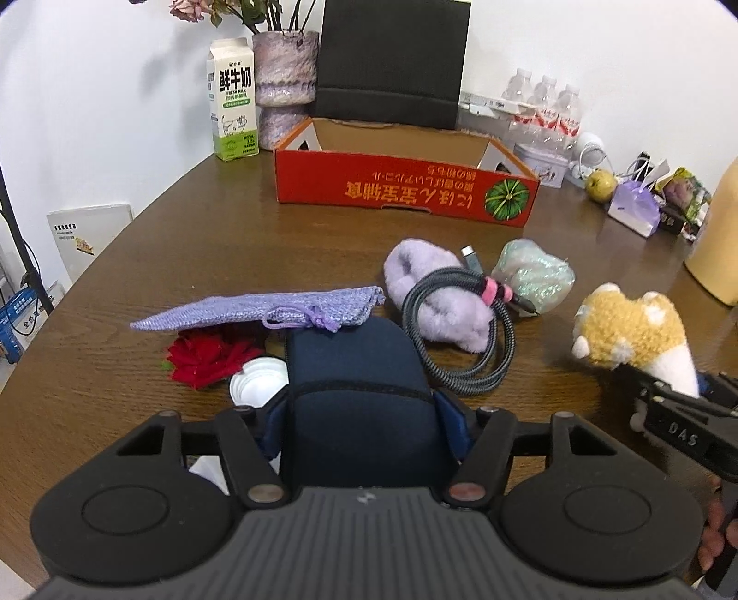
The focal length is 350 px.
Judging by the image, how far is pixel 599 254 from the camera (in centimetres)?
39.3

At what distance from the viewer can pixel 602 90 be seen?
1.771ft

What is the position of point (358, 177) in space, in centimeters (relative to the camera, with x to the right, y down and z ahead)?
(-1.1, -15.0, 38.0)

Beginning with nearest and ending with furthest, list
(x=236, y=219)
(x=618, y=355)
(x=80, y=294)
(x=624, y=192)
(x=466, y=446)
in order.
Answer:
(x=466, y=446) → (x=618, y=355) → (x=80, y=294) → (x=236, y=219) → (x=624, y=192)

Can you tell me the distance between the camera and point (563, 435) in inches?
3.12

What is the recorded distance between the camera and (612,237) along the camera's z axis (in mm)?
445

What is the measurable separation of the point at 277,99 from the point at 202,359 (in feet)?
1.69

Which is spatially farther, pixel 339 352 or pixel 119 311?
pixel 119 311

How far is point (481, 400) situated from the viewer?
0.687 feet

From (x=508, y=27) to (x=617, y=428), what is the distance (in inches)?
29.06

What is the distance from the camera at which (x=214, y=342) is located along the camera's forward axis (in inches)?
7.45

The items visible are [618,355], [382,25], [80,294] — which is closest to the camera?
[618,355]

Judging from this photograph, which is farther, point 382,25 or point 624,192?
point 624,192

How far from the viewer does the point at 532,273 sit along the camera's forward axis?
0.807 feet

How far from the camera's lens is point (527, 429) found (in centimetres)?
9.3

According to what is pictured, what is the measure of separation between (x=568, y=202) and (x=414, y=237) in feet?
1.24

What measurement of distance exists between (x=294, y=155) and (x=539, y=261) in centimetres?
28.4

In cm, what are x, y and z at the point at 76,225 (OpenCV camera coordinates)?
(-92.2, -25.9, 77.6)

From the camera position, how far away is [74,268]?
883 millimetres

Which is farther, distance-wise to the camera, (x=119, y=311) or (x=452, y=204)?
(x=452, y=204)

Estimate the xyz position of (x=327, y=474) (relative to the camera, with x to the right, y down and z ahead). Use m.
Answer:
(-0.013, 0.055, 0.104)

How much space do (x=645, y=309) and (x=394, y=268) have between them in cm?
19.7

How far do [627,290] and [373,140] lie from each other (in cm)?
46.4
